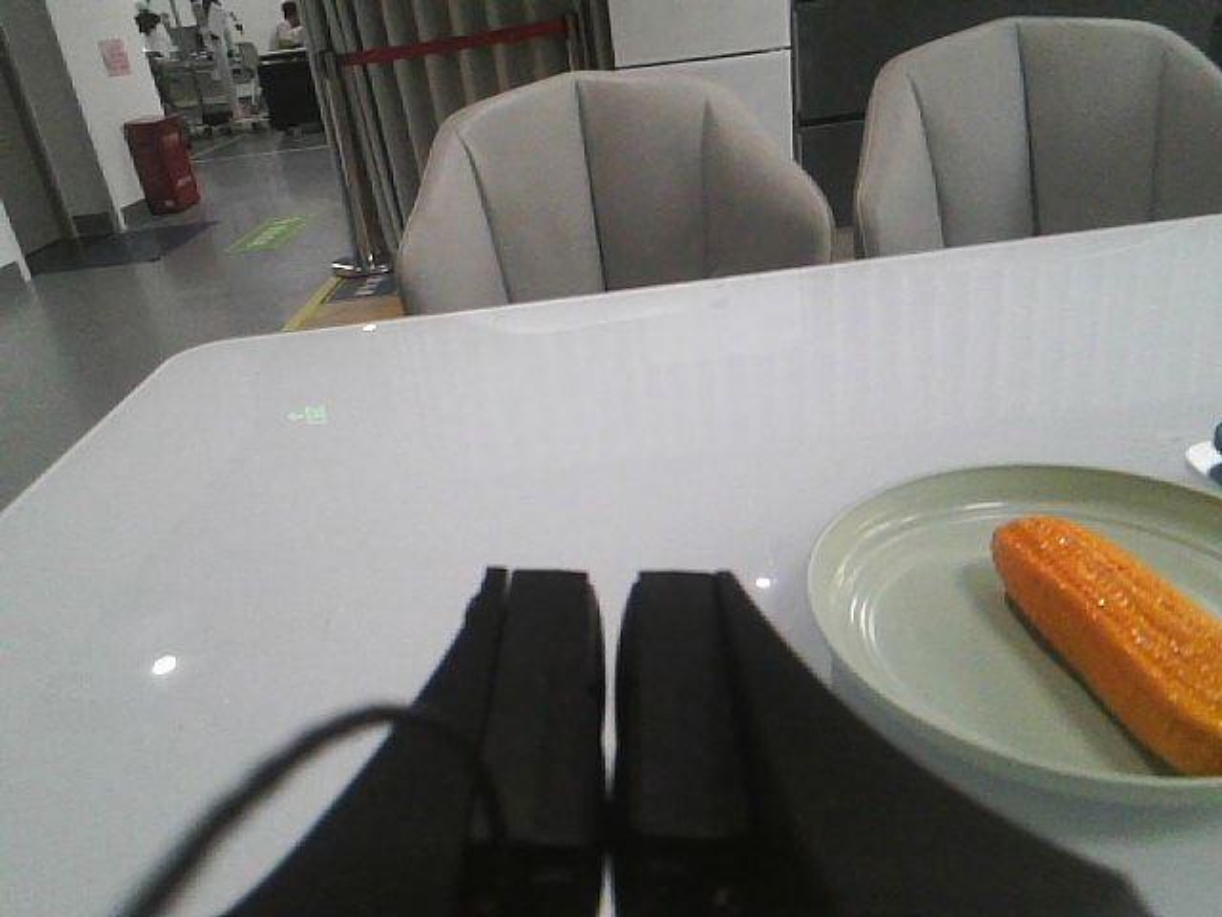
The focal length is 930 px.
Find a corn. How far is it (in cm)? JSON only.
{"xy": [1142, 648], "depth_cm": 30.2}
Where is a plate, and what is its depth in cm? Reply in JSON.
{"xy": [913, 616], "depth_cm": 38.1}
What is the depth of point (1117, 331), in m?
0.641
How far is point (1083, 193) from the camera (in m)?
1.115
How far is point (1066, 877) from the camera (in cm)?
6.1
